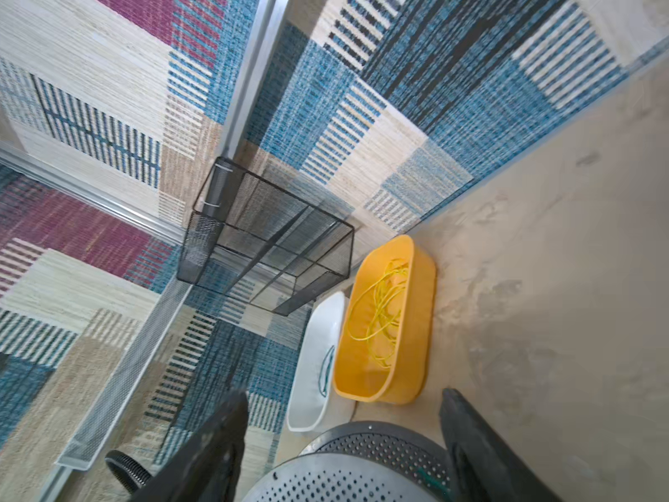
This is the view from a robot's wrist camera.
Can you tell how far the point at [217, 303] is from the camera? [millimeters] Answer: 831
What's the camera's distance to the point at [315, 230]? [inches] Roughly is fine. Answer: 28
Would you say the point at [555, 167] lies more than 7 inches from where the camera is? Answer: Yes.
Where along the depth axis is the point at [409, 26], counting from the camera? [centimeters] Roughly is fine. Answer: 35
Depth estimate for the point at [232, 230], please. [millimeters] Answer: 774
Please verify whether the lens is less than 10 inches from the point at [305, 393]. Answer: No.
